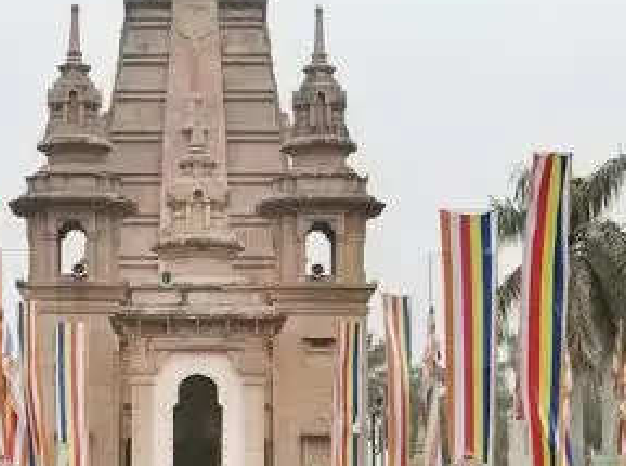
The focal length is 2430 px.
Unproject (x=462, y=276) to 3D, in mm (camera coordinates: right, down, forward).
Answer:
(1890, 549, 30877)

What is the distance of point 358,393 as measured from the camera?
47275 mm

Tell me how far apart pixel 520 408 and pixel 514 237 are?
110ft

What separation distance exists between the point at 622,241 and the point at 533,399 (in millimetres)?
33844

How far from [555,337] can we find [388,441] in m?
16.7

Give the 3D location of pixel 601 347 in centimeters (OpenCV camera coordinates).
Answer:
(737, 294, 6254)

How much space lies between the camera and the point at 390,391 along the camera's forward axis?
42730 millimetres

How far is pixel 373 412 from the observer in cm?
7248

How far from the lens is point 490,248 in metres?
31.1

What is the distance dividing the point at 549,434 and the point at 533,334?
1156mm

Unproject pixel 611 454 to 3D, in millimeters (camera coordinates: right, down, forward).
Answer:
(7789, 5762, 63682)

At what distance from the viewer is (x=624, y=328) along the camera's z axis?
6235cm

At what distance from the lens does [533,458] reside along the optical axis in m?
27.7

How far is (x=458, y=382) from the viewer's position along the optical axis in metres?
30.8

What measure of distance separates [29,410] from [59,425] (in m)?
6.32

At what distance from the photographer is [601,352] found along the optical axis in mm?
62543

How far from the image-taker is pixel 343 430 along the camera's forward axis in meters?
50.4
